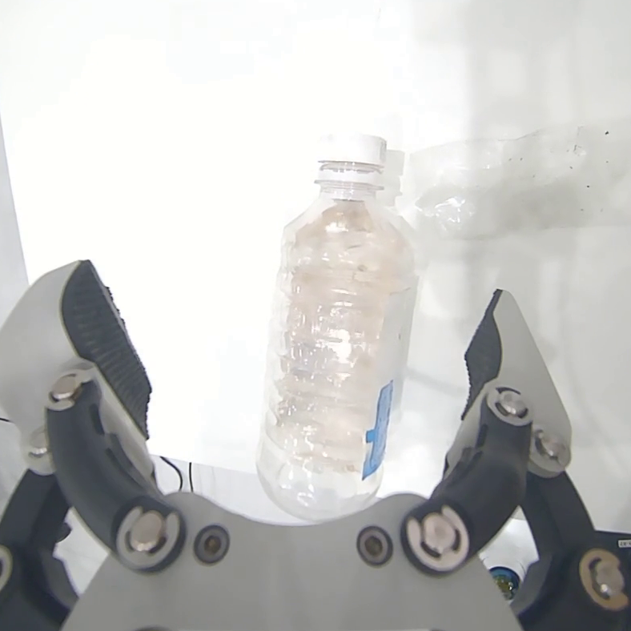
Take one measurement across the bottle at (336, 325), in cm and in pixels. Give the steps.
Actual size ≈ 7.1 cm
Endpoints: (273, 317), (400, 335)
Apparent size = √((400 - 273)² + (335 - 317)²) = 128 px
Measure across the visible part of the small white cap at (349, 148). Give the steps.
Actual size ≈ 3.3 cm
Endpoints: (320, 145), (385, 152)
Apparent size = √((385 - 320)² + (152 - 145)²) = 65 px
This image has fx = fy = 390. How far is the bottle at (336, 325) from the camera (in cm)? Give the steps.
Depth = focal length · actual size / apparent size = 390 · 7.1 / 128 = 21.6 cm
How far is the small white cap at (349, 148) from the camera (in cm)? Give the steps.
Depth = focal length · actual size / apparent size = 390 · 3.3 / 65 = 19.8 cm
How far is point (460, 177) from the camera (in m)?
0.188
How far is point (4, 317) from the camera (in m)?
1.214
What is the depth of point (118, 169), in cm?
24.6
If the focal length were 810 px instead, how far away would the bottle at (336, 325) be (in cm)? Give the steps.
Depth = focal length · actual size / apparent size = 810 · 7.1 / 128 = 44.9 cm
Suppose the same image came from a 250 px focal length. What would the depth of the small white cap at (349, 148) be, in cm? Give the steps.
Depth = focal length · actual size / apparent size = 250 · 3.3 / 65 = 12.7 cm
